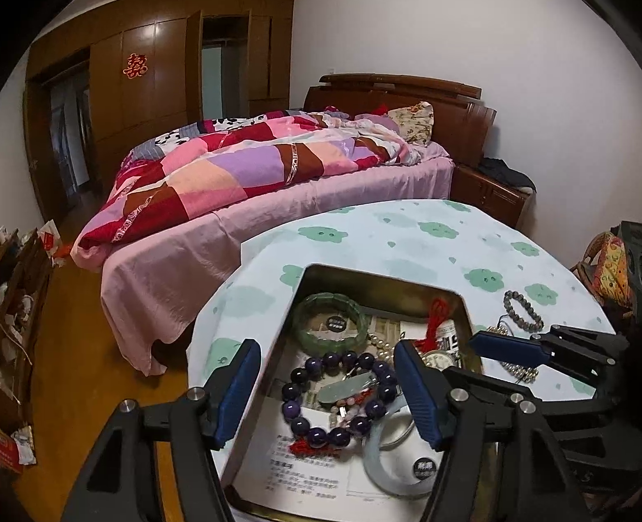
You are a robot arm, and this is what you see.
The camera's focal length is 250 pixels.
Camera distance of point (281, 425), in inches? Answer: 5.6 in.
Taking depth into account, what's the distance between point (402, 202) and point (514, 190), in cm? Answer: It comes to 133.1 cm.
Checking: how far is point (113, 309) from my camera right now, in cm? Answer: About 54.2 cm from the camera.
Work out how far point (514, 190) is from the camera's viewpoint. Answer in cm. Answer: Around 118.9 cm.
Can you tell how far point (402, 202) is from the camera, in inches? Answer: Maybe 17.6 in.
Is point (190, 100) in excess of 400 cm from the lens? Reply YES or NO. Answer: NO
